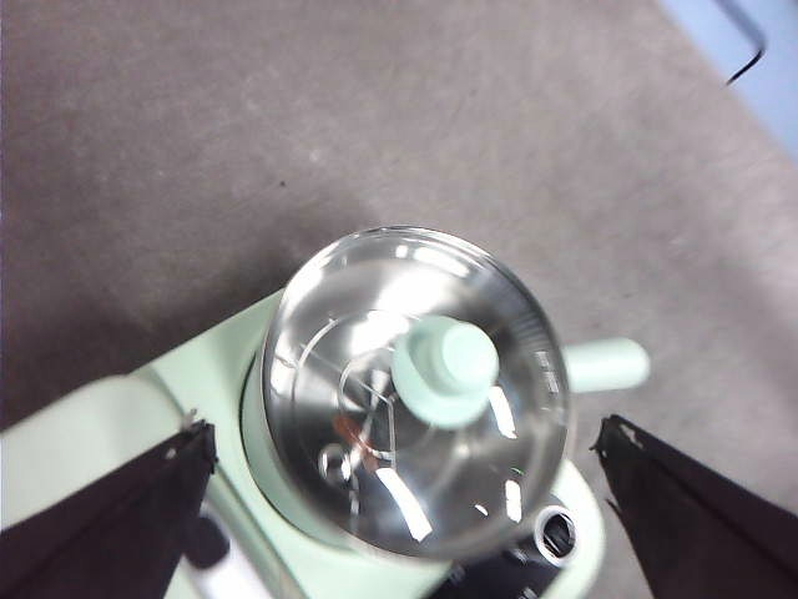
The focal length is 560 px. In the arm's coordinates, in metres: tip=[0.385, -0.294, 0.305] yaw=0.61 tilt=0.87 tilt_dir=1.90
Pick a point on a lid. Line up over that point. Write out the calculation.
Lid: pixel (417, 392)
Going straight down, the gripper lands at: (315, 508)
Error right in the picture ≈ 0.037 m
Error up in the picture ≈ 0.045 m
Picture right, in the arm's axes = (cos(yaw), sin(yaw)) = (cos(0.61), sin(0.61)) = (0.820, 0.573)
Picture up, in the arm's axes = (-sin(yaw), cos(yaw)) = (-0.573, 0.820)
Move = error right × picture right + error up × picture up = 0.037 × (0.820, 0.573) + 0.045 × (-0.573, 0.820) = (0.005, 0.058) m
New position = tip + move = (0.385, -0.294) + (0.005, 0.058) = (0.390, -0.236) m
Distance to move = √(0.005² + 0.058²) = 0.058 m
Lined up to begin with (within 0.02 m)? 0.058 ≥ 0.02, so no
